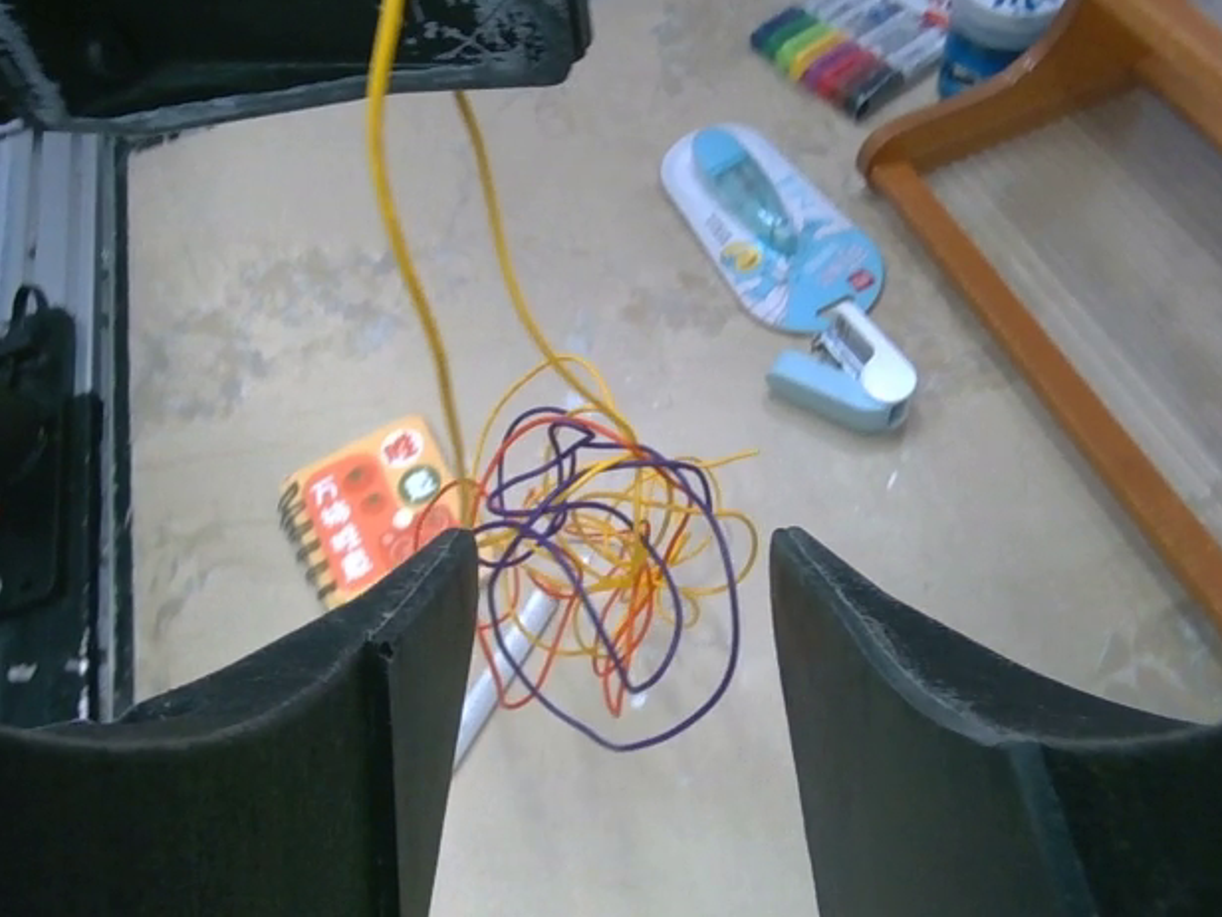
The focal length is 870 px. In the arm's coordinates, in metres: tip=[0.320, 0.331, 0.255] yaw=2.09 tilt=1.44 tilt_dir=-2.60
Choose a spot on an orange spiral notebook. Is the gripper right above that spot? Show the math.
Orange spiral notebook: at (354, 501)
Spot straight below the gripper: (710, 791)
Gap right in the image ≈ -0.171 m
Gap up in the image ≈ 0.139 m
Image right, in the arm's axes = (cos(yaw), sin(yaw)) = (cos(2.09), sin(2.09)) = (-0.496, 0.868)
Image up, in the arm's axes = (-sin(yaw), cos(yaw)) = (-0.868, -0.496)
Move = gap right × image right + gap up × image up = -0.171 × (-0.496, 0.868) + 0.139 × (-0.868, -0.496) = (-0.036, -0.217) m
Goal = tip + move = (0.320, 0.331) + (-0.036, -0.217) = (0.284, 0.114) m
Distance to move = √((-0.036)² + (-0.217)²) = 0.220 m
Lined up (within 0.02 m)? 0.220 ≥ 0.02, so no
